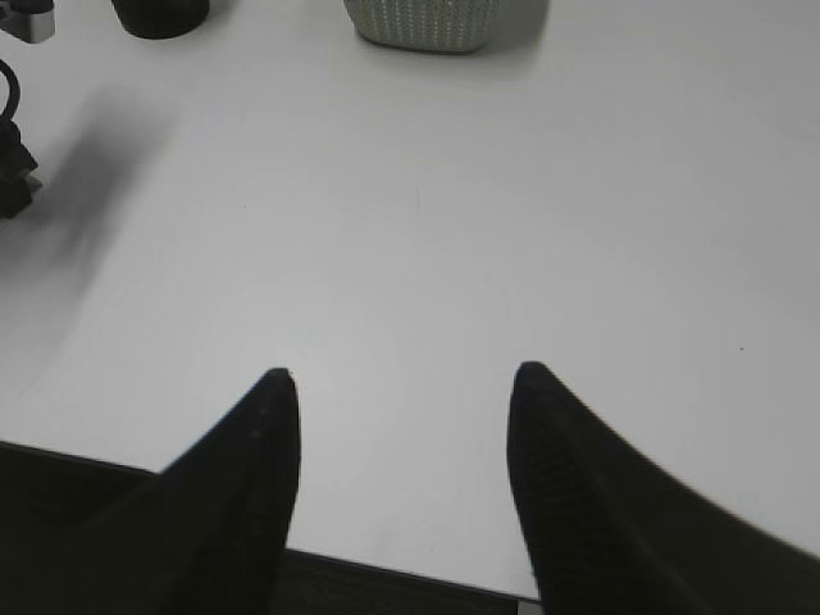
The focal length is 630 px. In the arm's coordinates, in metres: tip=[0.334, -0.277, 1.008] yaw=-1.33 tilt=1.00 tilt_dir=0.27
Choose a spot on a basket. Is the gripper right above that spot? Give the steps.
Basket: at (445, 26)
Going straight down, the gripper lands at: (422, 582)
Error right in the image ≈ 0.030 m
Error up in the image ≈ 0.386 m
Image right, in the arm's axes = (cos(yaw), sin(yaw)) = (cos(-1.33), sin(-1.33)) = (0.238, -0.971)
Image up, in the arm's axes = (-sin(yaw), cos(yaw)) = (0.971, 0.238)
Move = error right × image right + error up × image up = 0.030 × (0.238, -0.971) + 0.386 × (0.971, 0.238) = (0.382, 0.063) m
New position = tip + move = (0.334, -0.277) + (0.382, 0.063) = (0.716, -0.214) m
Distance to move = √(0.382² + 0.063²) = 0.387 m
Lined up (within 0.02 m)? 0.387 ≥ 0.02, so no
